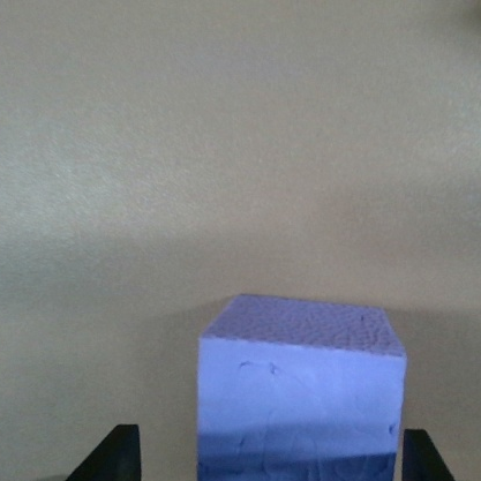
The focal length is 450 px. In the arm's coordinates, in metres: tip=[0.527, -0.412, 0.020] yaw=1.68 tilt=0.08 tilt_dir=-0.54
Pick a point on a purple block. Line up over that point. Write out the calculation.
Purple block: at (299, 433)
Where the gripper would land: (272, 450)
Error right in the image: about 0.012 m
Error up in the image: about 0.026 m
Image right, in the arm's axes = (cos(yaw), sin(yaw)) = (cos(1.68), sin(1.68)) = (-0.109, 0.994)
Image up, in the arm's axes = (-sin(yaw), cos(yaw)) = (-0.994, -0.109)
Move = error right * image right + error up * image up = 0.012 * (-0.109, 0.994) + 0.026 * (-0.994, -0.109) = (-0.027, 0.009) m
New position = tip + move = (0.527, -0.412) + (-0.027, 0.009) = (0.500, -0.403) m
Length of the move = sqrt((-0.027)^2 + 0.009^2) = 0.028 m
Lined up to begin with (within 0.02 m)? 0.028 >= 0.02, so no
